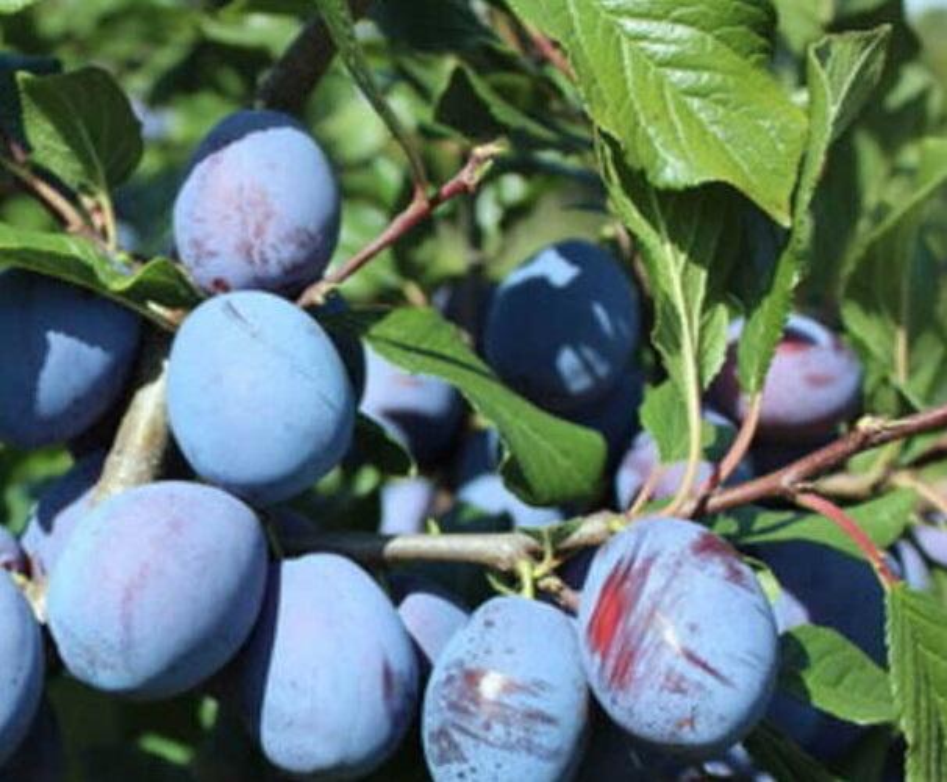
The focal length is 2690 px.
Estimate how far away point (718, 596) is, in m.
0.47
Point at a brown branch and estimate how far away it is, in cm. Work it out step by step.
Location: (407, 221)
Endpoints: (300, 305), (500, 146)
Apparent span = sqrt((500 - 300)**2 + (305 - 146)**2) = 256 px
Actual span ~ 4.8 cm
Depth = focal length * actual span / apparent span = 2690 * 4.8 / 256 = 50.4 cm
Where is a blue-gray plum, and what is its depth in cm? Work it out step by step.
Location: (678, 637)
Endpoints: (638, 521), (713, 753)
Apparent span = sqrt((713 - 638)**2 + (753 - 521)**2) = 244 px
Actual span ~ 4.2 cm
Depth = focal length * actual span / apparent span = 2690 * 4.2 / 244 = 46.3 cm
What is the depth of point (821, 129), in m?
0.49
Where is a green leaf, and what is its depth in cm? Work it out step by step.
Location: (829, 121)
Endpoints: (747, 390), (857, 33)
Apparent span = sqrt((857 - 747)**2 + (390 - 33)**2) = 374 px
Actual span ~ 6.8 cm
Depth = focal length * actual span / apparent span = 2690 * 6.8 / 374 = 48.9 cm
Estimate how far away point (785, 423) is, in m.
0.61
